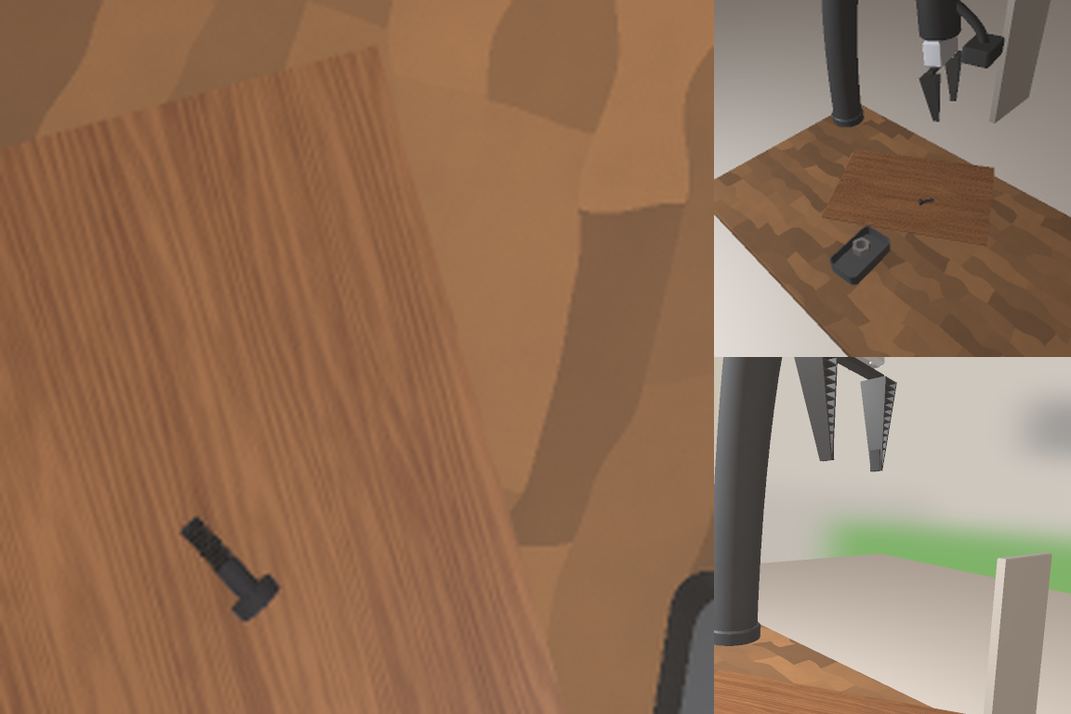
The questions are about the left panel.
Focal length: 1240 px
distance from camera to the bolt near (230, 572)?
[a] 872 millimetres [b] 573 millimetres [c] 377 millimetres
c
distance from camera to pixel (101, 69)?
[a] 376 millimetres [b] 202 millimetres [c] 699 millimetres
a
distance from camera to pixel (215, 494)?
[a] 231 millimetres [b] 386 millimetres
b
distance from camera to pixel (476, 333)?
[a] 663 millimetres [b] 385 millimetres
b
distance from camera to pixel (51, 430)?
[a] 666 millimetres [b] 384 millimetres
b
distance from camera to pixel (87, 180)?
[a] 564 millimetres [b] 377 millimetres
b
